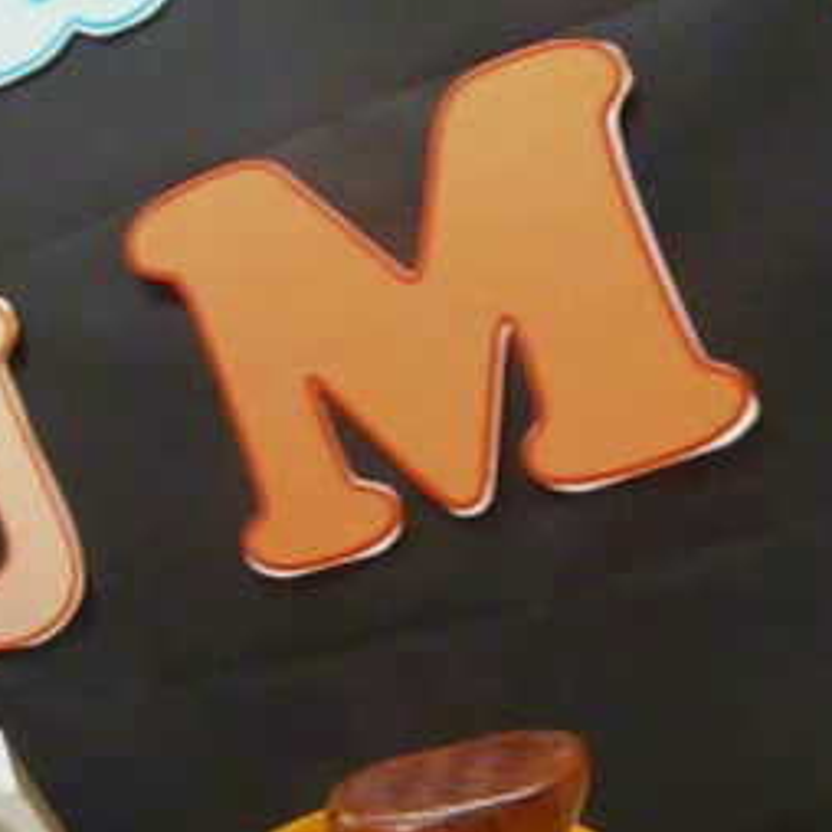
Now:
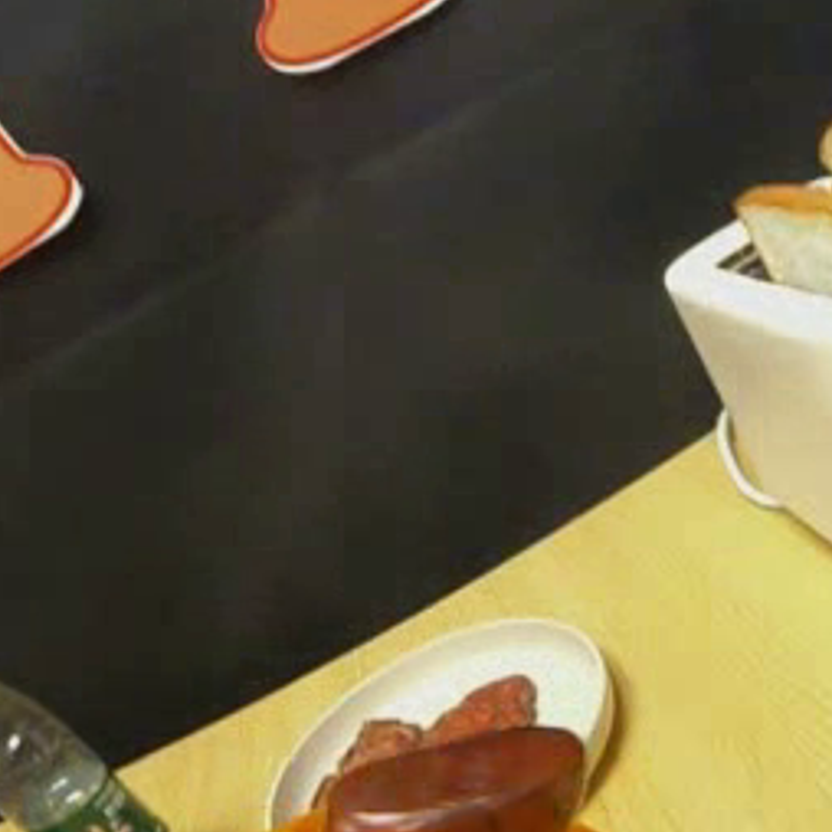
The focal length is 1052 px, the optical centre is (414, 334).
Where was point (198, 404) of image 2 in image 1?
[807, 637]
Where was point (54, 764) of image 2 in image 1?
out of view
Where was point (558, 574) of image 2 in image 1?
out of view
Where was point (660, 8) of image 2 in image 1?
out of view
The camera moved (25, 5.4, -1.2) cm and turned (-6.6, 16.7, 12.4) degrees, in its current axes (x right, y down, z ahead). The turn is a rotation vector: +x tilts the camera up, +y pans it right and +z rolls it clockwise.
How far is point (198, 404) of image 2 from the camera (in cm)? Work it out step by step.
In image 1: (807, 637)
Lens distortion: too large to triangulate
Depth ~ 72.6 cm
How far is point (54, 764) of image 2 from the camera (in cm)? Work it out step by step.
In image 1: out of view, so can't triangulate
Depth ~ 43.4 cm
